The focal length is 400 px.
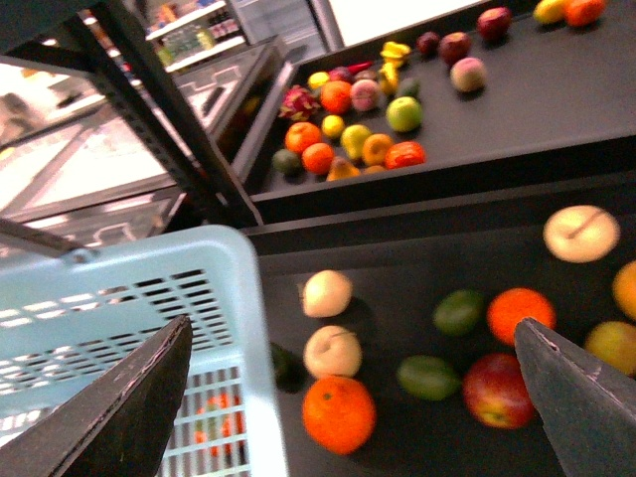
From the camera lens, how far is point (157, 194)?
926 mm

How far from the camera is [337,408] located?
1.614 feet

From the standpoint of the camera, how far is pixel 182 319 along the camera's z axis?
97mm

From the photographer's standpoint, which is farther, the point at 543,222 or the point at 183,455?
the point at 543,222

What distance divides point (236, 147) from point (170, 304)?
2.811 ft

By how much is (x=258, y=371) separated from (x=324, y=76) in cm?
122.2

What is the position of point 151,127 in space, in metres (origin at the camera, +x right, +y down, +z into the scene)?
(-0.294, -0.205, 0.695)

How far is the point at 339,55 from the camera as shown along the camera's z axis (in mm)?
1334

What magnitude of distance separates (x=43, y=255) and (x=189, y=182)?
1.739 feet

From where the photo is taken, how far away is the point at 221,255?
0.921 ft

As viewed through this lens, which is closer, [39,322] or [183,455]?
[39,322]

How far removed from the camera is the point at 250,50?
4.753ft

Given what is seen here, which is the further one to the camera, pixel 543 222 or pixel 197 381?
pixel 543 222

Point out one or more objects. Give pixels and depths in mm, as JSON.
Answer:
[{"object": "red apple", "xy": [497, 387], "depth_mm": 453}]

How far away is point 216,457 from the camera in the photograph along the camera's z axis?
378 mm

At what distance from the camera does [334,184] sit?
2.727 feet

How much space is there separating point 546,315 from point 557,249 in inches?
5.12

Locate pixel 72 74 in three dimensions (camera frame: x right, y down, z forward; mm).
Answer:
(-369, -254, 587)
